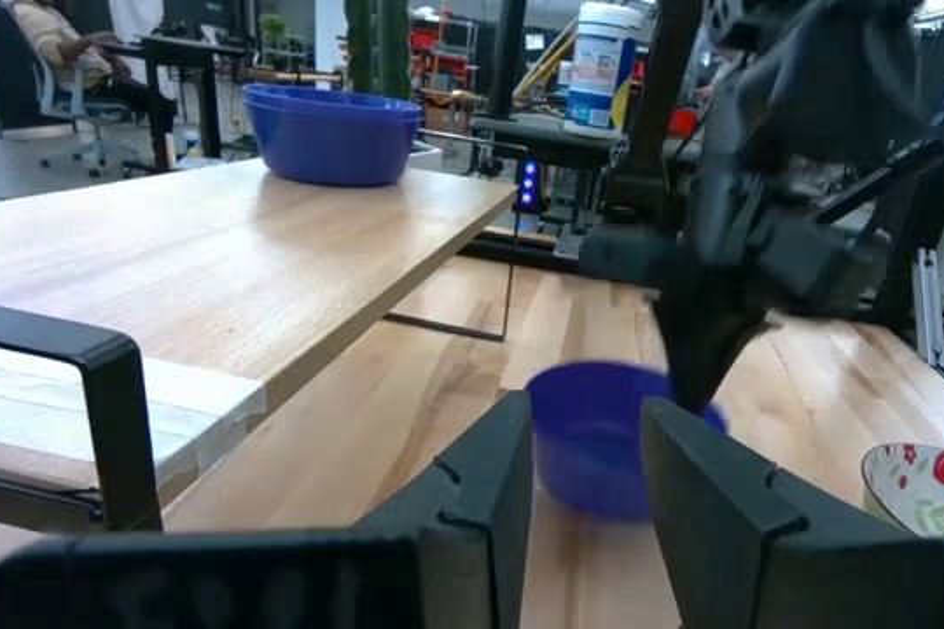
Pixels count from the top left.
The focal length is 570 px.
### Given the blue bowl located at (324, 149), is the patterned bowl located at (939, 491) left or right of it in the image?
right

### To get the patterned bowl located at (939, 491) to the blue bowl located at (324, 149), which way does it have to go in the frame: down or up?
up

